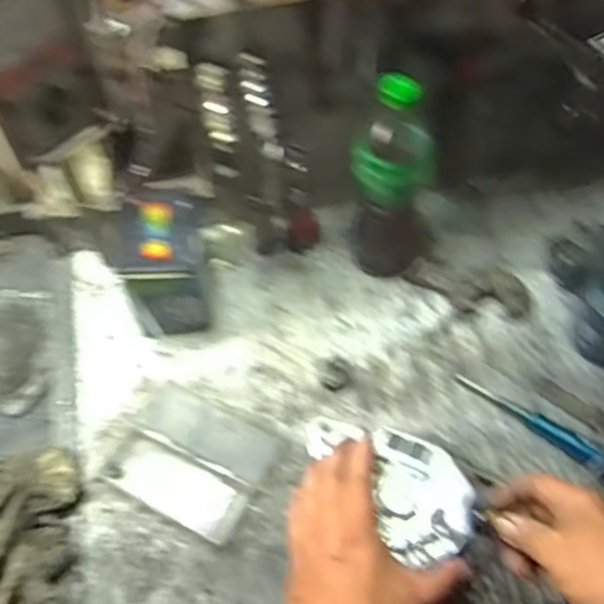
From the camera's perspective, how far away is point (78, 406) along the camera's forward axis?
79.4cm

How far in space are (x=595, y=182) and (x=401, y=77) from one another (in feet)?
1.278

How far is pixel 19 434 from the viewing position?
79.5 centimetres

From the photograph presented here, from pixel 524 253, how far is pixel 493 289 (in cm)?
9.4

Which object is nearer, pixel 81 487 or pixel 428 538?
pixel 428 538

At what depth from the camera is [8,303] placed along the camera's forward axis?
2.988 feet

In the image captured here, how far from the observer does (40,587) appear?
2.158ft

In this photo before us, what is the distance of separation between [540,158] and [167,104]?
49.1cm

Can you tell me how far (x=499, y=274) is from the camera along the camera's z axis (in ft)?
2.764

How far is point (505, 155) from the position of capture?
940mm

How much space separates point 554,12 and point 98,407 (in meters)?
0.716

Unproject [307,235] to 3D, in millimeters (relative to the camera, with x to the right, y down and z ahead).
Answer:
(6, -87, 902)

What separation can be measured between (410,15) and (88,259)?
515 millimetres

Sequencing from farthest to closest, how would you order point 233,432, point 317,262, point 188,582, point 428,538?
point 317,262 → point 233,432 → point 188,582 → point 428,538

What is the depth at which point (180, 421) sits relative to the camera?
77.6 centimetres

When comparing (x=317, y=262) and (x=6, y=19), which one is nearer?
(x=6, y=19)

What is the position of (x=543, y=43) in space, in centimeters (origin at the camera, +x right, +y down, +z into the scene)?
(25.3, -27.1, 72.6)

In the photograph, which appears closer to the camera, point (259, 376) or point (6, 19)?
point (6, 19)

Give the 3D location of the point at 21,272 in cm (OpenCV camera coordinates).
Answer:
(-39.0, -4.0, 93.9)

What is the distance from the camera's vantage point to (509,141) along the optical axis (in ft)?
3.007

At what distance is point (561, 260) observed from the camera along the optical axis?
2.749 feet

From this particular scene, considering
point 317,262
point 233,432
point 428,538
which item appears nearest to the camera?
point 428,538

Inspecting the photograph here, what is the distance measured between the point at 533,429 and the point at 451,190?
1.211ft
